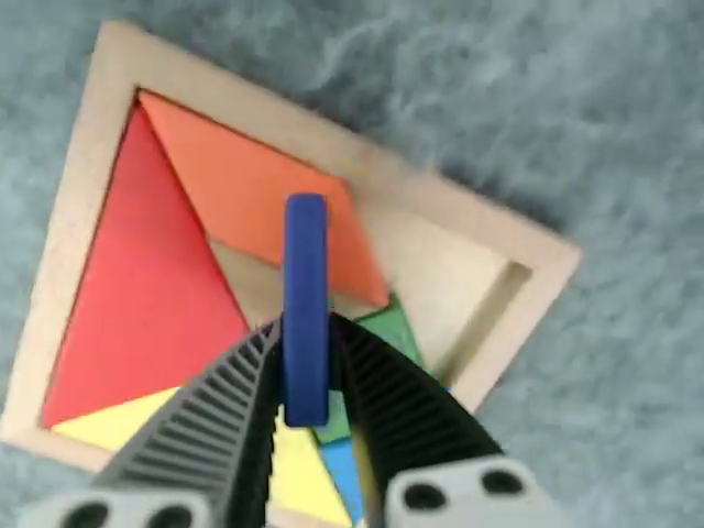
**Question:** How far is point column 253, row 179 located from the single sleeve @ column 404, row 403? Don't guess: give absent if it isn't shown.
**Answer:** absent

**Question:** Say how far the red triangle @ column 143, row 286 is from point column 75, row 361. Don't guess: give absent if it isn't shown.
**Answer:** About 29 millimetres.

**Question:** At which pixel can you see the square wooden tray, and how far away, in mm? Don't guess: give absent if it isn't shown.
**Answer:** column 330, row 143, 103 millimetres

